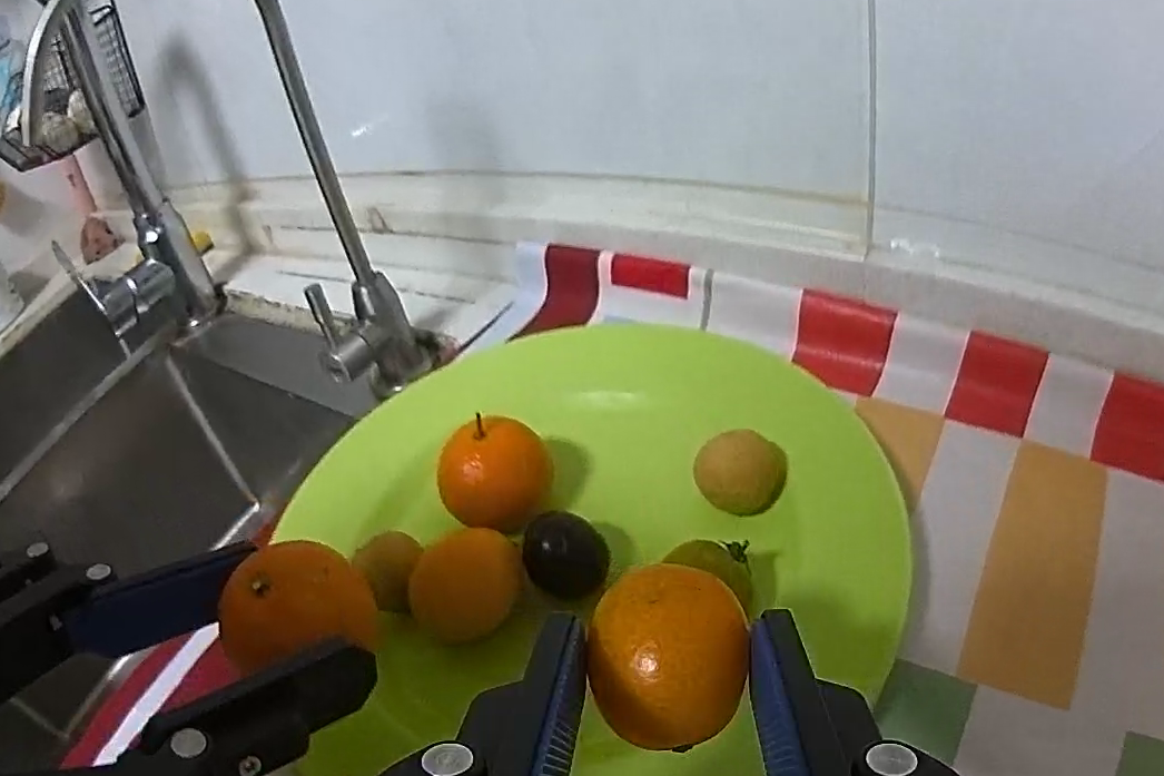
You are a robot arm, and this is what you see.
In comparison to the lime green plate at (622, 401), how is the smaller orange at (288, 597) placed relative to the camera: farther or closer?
Closer.

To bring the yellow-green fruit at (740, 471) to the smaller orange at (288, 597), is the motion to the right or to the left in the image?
Left.

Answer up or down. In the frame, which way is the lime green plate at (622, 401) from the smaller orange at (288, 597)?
Up.

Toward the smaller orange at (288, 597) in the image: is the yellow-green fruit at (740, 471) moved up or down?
Down.

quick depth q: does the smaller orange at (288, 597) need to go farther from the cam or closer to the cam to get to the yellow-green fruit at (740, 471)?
Farther.

